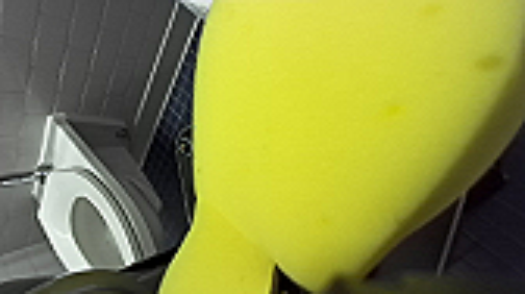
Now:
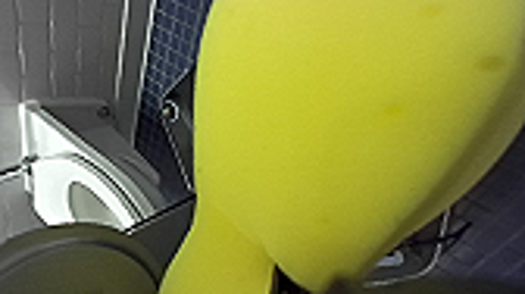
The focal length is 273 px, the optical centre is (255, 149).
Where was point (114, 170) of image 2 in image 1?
[119, 190]
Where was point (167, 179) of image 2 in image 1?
[168, 207]
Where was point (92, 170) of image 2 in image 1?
[100, 189]
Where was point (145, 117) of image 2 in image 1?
[158, 142]
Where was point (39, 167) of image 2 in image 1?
[51, 177]
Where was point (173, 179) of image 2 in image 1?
[174, 208]
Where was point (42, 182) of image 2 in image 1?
[50, 193]
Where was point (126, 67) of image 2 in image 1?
[151, 96]
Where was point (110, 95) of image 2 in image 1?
[130, 119]
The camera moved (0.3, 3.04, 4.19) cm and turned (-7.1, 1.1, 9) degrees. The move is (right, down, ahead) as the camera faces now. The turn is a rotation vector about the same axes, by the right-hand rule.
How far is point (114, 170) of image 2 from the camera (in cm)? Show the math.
Same point in image 1: (119, 190)
Lens distortion: small
Without the rotation = (119, 190) rotated by (7.1, -1.1, -9) degrees = (120, 177)
Disparity in y = 177 - 170 = 7 px, too small to triangulate
Depth: about 74.1 cm
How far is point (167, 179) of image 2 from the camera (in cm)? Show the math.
Same point in image 1: (168, 207)
Lens distortion: small
Without the rotation = (168, 207) rotated by (7.1, -1.1, -9) degrees = (172, 186)
Disparity in y = 186 - 179 = 7 px, too small to triangulate
Depth: about 126.1 cm
